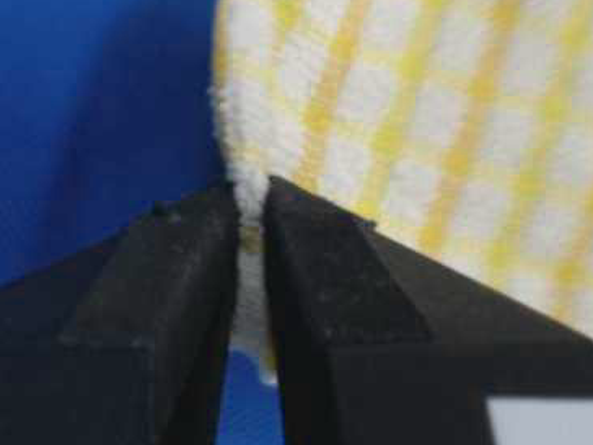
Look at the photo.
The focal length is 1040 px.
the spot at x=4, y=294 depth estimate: 102 mm.
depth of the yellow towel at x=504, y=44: 176 mm.
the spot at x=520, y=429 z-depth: 74 mm.
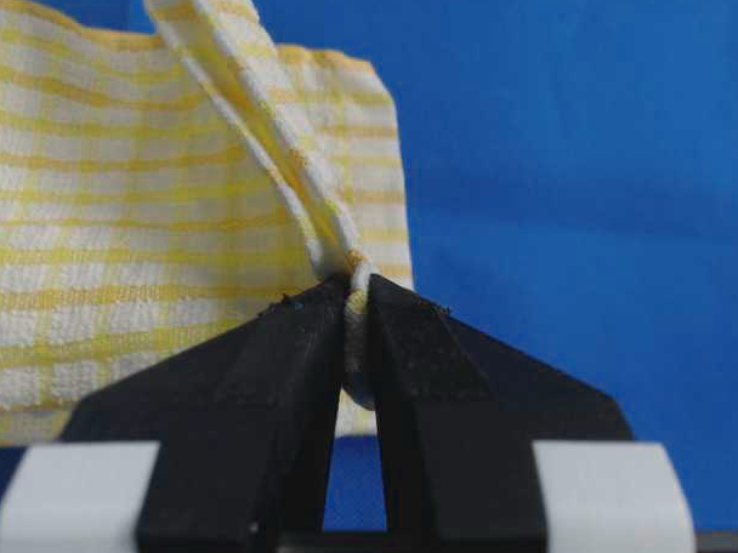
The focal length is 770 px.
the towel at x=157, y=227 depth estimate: 209 mm.
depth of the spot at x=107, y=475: 72 mm.
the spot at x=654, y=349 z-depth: 264 mm.
